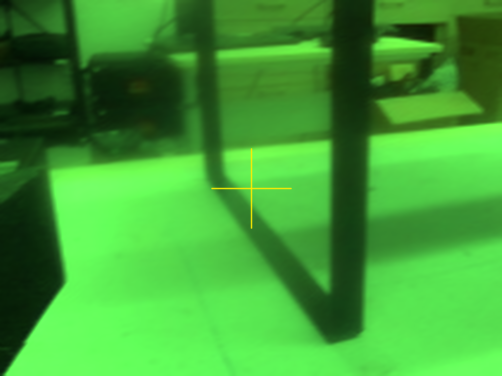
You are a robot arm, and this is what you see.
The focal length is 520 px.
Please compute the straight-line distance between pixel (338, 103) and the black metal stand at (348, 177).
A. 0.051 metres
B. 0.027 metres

B

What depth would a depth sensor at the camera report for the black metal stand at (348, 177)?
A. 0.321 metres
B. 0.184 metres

B

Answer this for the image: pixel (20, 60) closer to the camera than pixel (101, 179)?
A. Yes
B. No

B

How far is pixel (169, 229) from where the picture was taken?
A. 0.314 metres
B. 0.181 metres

A

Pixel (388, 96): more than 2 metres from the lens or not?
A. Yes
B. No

A

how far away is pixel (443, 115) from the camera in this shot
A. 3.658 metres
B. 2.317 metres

B

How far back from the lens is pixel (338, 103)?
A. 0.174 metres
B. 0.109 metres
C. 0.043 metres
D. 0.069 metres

A

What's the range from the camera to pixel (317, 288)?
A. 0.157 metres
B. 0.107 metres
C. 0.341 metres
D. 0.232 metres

D

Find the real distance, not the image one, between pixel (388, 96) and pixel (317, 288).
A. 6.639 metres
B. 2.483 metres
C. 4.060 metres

B

